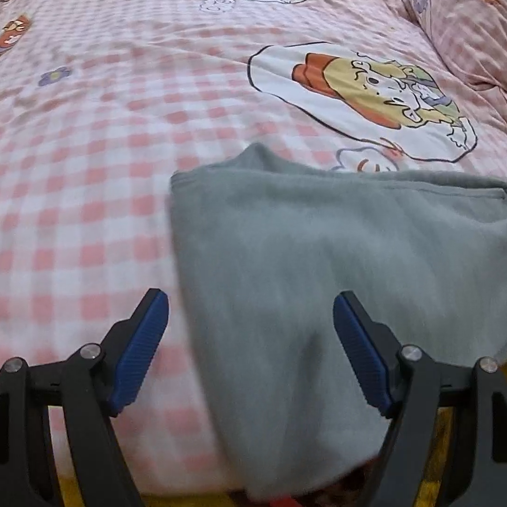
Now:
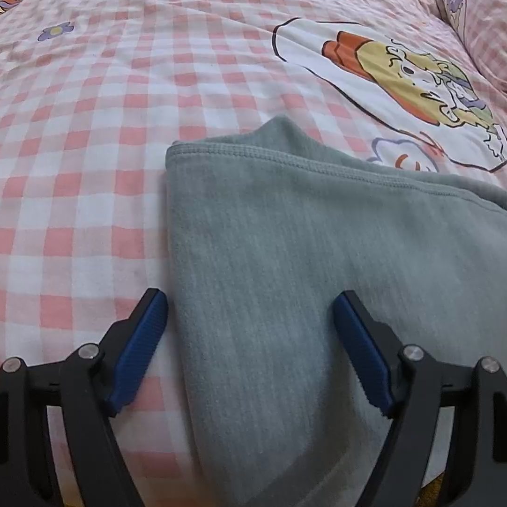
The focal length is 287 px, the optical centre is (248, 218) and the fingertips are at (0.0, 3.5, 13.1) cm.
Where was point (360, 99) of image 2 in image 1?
[325, 117]
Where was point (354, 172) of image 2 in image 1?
[320, 180]
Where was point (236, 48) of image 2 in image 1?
[216, 84]
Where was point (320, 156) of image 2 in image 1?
[291, 171]
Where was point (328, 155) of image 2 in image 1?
[297, 169]
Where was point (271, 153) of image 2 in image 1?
[251, 172]
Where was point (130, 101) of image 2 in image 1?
[134, 141]
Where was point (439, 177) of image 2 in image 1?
[393, 174]
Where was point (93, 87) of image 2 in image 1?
[101, 130]
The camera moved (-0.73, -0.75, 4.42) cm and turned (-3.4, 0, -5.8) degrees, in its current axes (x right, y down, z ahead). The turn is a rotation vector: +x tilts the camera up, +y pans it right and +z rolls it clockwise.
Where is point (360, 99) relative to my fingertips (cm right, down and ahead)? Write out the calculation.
Same point in image 1: (325, 117)
Lens distortion: too large to triangulate
Depth by eye ≈ 21.1 cm
Right of the camera ≈ 9.3 cm
Down from the camera ≈ -9.9 cm
From the fingertips = (right, down, depth) − fingertips = (9.3, -9.9, 21.1) − (0.0, 3.5, 13.1) = (9.3, -13.4, 8.0) cm
Between the fingers? no
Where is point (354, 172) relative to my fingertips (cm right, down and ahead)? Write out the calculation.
Same point in image 1: (320, 180)
Lens distortion: too large to triangulate
Depth by eye ≈ 14.0 cm
Right of the camera ≈ 5.5 cm
Down from the camera ≈ -2.4 cm
From the fingertips = (right, down, depth) − fingertips = (5.5, -2.4, 14.0) − (0.0, 3.5, 13.1) = (5.5, -5.9, 0.9) cm
Between the fingers? no
